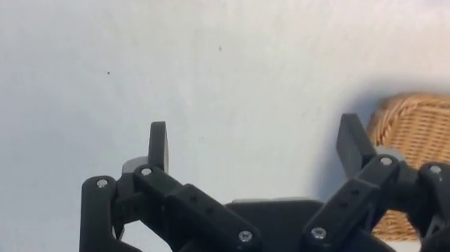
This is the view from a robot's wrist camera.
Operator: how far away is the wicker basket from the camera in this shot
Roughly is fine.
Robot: 55 cm
